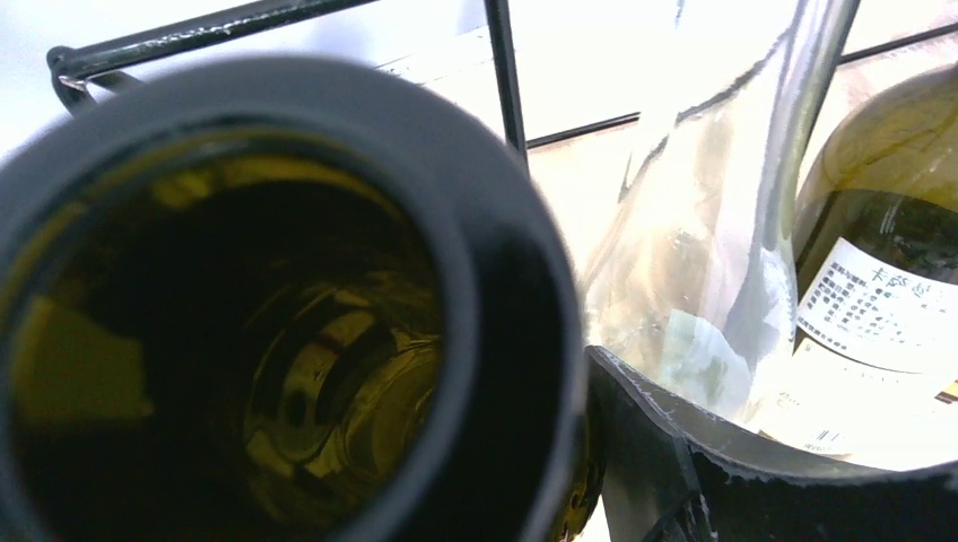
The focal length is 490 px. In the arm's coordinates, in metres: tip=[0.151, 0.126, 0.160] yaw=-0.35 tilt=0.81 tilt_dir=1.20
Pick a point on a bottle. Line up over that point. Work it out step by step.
Bottle: at (863, 411)
Spot straight below the gripper: (468, 305)
Gap right in the picture ~ 0.153 m
Gap up in the picture ~ -0.029 m
Picture right, in the arm's axes = (cos(yaw), sin(yaw)) = (cos(-0.35), sin(-0.35)) = (0.939, -0.343)
Picture up, in the arm's axes = (-sin(yaw), cos(yaw)) = (0.343, 0.939)
Move = gap right * picture right + gap up * picture up = 0.153 * (0.939, -0.343) + (-0.029) * (0.343, 0.939) = (0.134, -0.080) m
Target = tip + move = (0.151, 0.126) + (0.134, -0.080) = (0.285, 0.046) m
Distance to move = sqrt(0.134**2 + (-0.080)**2) = 0.156 m
Lined up to begin with (within 0.02 m)? 0.156 >= 0.02, so no
